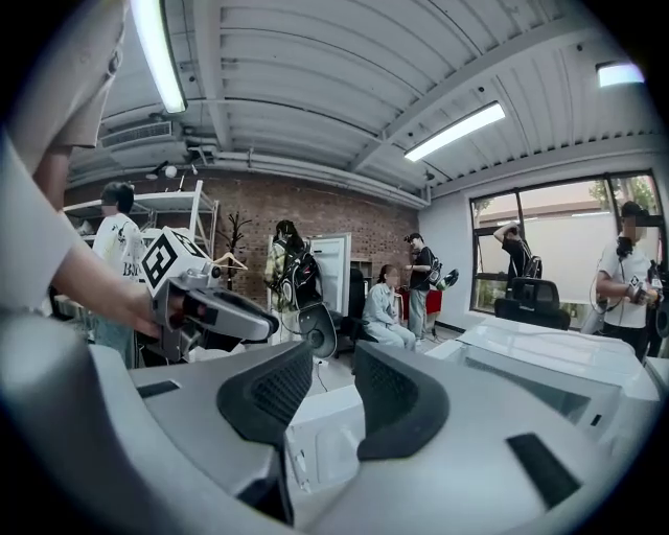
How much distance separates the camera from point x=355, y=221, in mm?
2750 mm
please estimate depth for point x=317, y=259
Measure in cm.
171.4 cm
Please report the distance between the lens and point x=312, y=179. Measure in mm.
2227 mm
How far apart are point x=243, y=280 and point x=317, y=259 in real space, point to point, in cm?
120.7 cm
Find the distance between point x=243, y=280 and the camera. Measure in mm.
2070 mm
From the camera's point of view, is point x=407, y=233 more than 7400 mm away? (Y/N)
N
